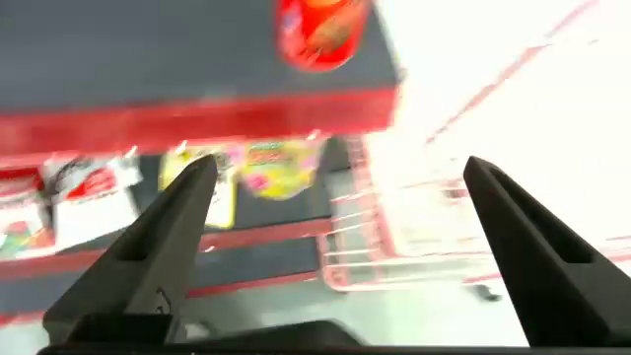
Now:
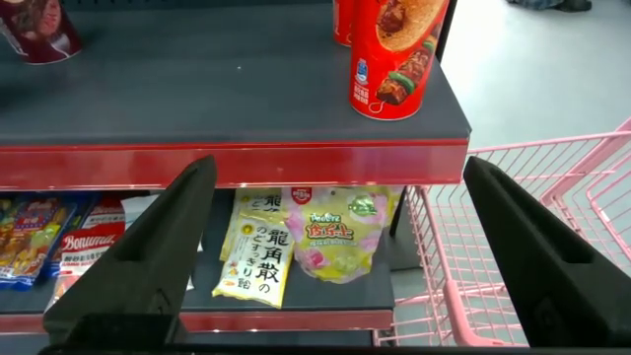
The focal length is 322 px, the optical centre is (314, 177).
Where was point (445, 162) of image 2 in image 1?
[376, 109]
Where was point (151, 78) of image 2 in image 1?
[27, 16]
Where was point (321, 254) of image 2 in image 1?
[264, 177]
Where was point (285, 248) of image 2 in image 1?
[227, 173]
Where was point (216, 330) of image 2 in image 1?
hidden
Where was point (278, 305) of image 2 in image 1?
[230, 224]
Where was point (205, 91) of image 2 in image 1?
[108, 36]
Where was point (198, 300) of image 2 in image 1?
hidden
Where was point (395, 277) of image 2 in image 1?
[332, 177]
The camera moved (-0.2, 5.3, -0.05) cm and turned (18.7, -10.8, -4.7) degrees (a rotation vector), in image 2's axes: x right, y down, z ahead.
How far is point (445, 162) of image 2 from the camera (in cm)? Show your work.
Same point in image 1: (376, 109)
Lens distortion: small
Corrected for the turn = (376, 109) rotated by (-18.7, 10.8, 4.7) degrees = (443, 223)
Shift in y = 223 − 162 = 61 px
Pixels from centre = 223 − 177 = 46 px
Depth = (focal length × move down − pixels from centre × move ahead) / shift = (322 × 5.3 − 46 × (-0.05)) / 61 = (1706.6 − (-2.3)) / 61 = 1708.9 / 61 = 28.0 cm
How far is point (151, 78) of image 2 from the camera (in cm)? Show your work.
Same point in image 1: (27, 16)
Lens distortion: small
Corrected for the turn = (27, 16) rotated by (-18.7, 10.8, 4.7) degrees = (149, 128)
Shift in y = 128 − 78 = 50 px
Pixels from centre = 128 − 177 = -49 px
Depth = (focal length × move down − pixels from centre × move ahead) / shift = (322 × 5.3 − (-49) × (-0.05)) / 50 = (1706.6 − 2.45) / 50 = 1704.15 / 50 = 34.1 cm
